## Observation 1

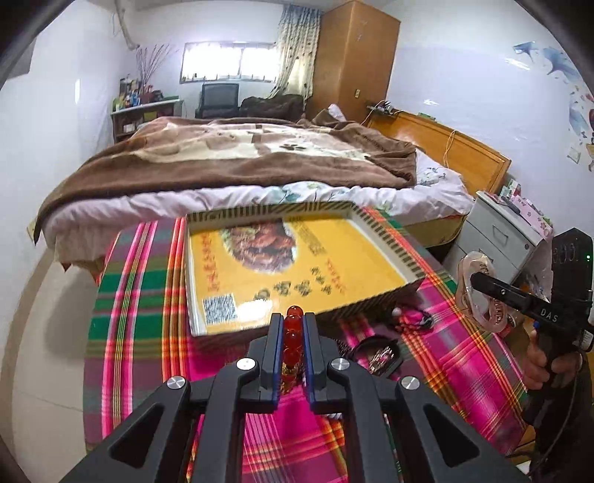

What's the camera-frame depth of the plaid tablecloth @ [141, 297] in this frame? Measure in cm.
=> ~24.4 cm
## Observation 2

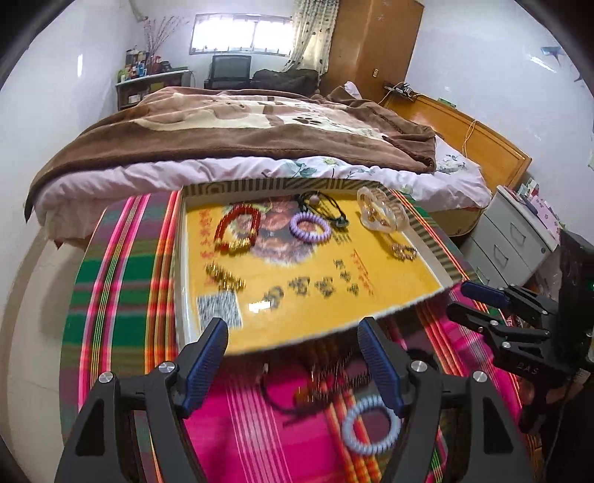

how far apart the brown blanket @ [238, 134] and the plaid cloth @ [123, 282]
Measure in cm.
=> ~61.9 cm
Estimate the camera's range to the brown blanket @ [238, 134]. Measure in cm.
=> ~63.9 cm
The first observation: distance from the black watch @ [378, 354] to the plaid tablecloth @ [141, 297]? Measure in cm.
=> ~29.9 cm
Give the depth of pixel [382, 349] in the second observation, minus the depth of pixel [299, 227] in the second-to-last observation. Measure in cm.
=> -31.9 cm
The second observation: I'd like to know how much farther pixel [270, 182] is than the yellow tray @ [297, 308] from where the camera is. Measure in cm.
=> ~10.3 cm
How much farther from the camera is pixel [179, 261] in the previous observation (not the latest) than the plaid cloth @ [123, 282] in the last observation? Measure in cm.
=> 11.2 cm
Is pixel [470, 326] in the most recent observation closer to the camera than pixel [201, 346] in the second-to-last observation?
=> yep
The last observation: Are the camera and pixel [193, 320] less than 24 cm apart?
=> yep
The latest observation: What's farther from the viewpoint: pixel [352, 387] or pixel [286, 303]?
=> pixel [286, 303]
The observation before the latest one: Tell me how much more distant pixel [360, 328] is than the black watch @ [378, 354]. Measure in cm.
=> ~3.5 cm
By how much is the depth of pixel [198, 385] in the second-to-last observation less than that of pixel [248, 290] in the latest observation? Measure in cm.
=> 14.7 cm
